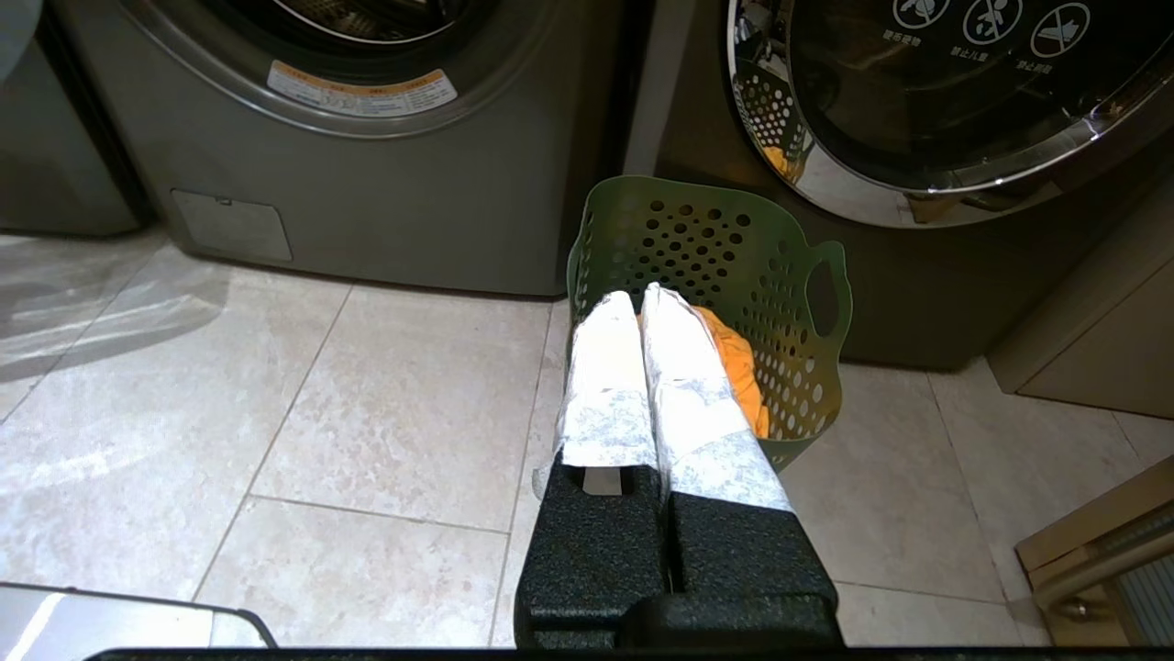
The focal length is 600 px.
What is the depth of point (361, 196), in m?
0.867
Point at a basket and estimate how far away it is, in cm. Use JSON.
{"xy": [707, 240], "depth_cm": 83.7}
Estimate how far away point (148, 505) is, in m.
0.719
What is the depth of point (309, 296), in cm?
97.5
